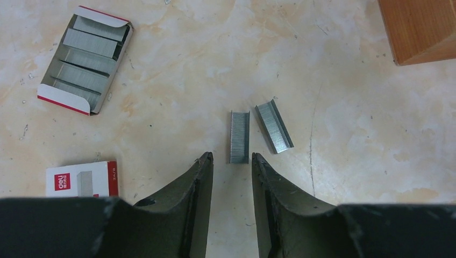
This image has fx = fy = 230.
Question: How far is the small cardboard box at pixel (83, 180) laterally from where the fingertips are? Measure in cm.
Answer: Left by 9.3 centimetres

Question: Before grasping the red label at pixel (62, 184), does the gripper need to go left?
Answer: Yep

